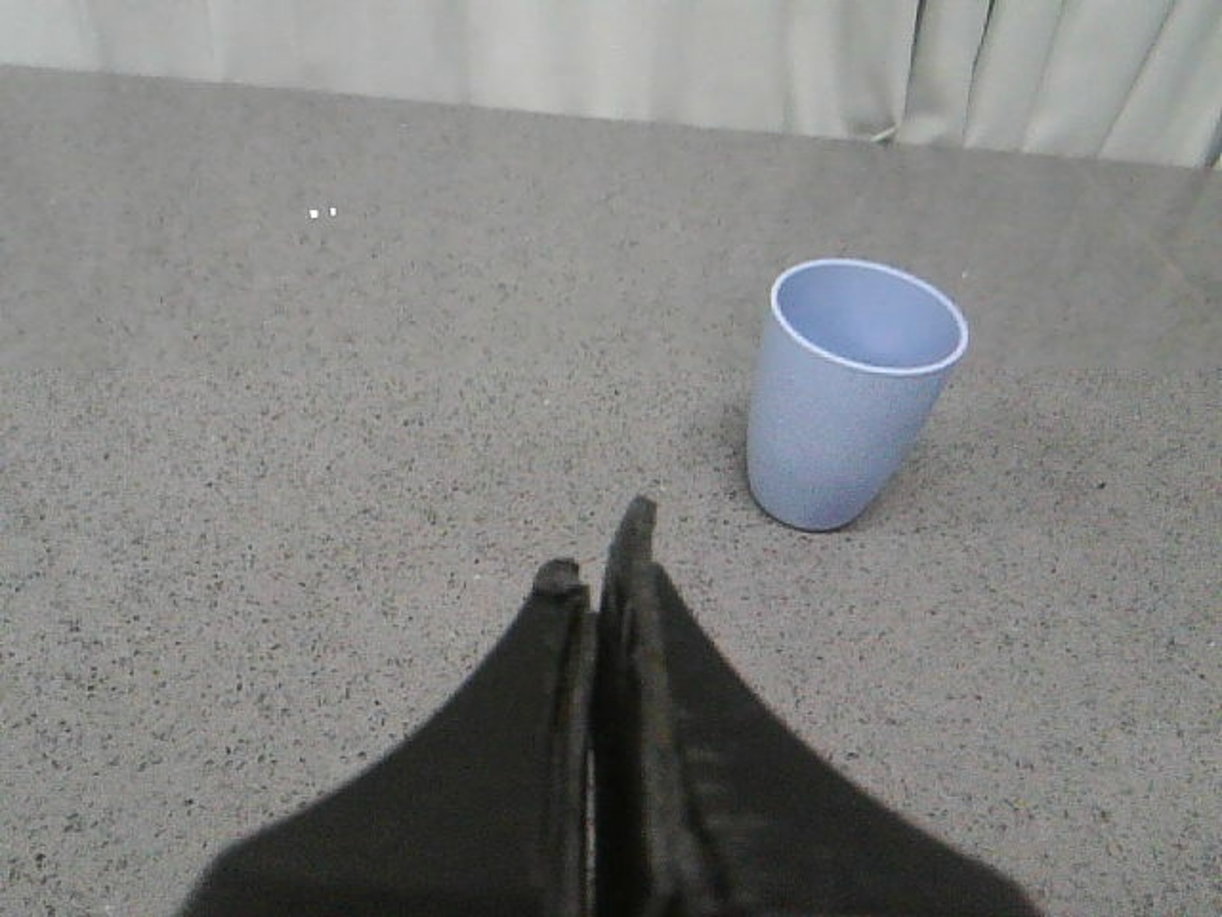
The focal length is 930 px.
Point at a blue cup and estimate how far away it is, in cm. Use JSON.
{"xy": [863, 344], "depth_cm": 42.2}
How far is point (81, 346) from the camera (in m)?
0.470
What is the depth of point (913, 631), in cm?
39.0
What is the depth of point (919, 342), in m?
0.399
